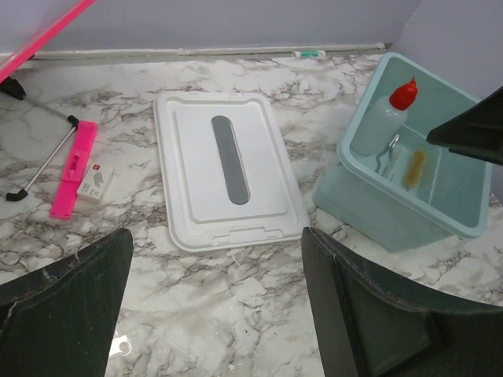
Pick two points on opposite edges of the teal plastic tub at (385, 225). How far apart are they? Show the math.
Real size ≈ 21.8 cm
Edges: (346, 128), (489, 201)
Apparent size = √((489 - 346)² + (201 - 128)²) = 161 px
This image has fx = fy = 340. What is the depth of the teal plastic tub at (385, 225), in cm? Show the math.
Distance = focal length · real size / apparent size = 340 · 21.8 / 161 = 46.0 cm
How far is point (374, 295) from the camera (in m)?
0.08
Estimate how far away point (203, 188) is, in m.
0.51
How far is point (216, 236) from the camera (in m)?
0.48
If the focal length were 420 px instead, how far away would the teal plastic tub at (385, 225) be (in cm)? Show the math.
Distance = focal length · real size / apparent size = 420 · 21.8 / 161 = 56.9 cm
